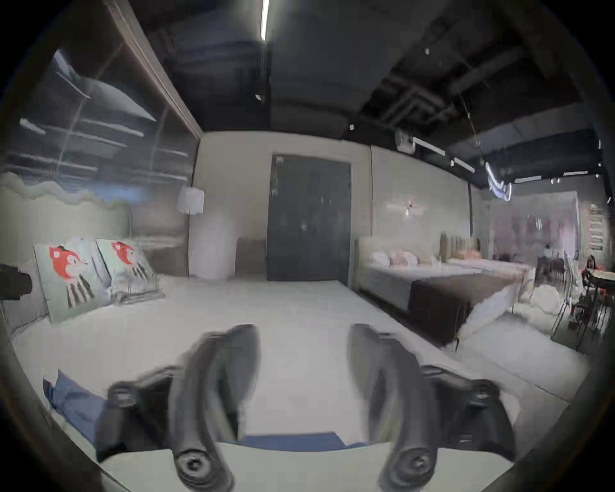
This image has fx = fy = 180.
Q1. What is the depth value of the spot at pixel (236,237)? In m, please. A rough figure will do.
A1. 2.8 m

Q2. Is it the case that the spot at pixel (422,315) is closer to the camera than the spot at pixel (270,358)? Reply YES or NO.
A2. NO

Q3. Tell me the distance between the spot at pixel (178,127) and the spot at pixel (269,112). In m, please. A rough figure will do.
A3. 1.4 m

